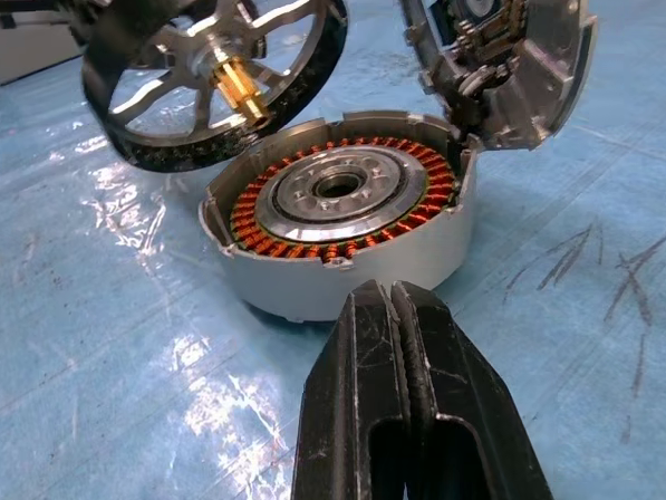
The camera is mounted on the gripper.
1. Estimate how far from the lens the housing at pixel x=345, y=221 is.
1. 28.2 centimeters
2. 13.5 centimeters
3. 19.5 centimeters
2
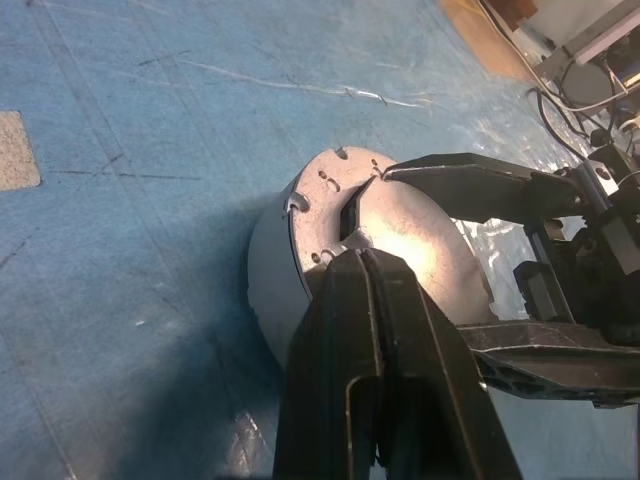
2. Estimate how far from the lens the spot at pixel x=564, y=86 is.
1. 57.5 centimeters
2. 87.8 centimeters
2
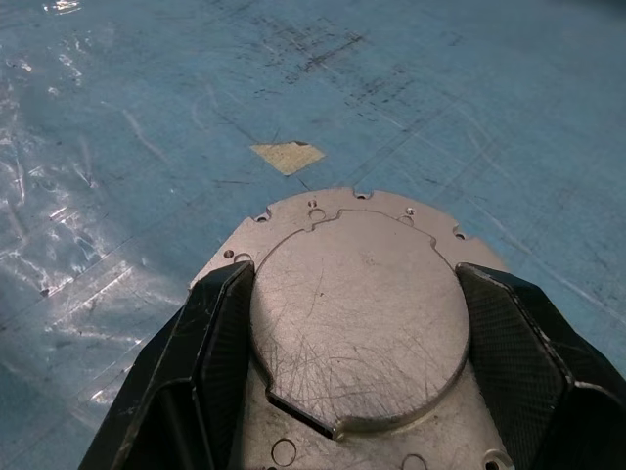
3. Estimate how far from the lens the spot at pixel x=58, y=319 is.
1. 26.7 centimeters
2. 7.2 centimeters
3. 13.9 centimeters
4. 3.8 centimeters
3
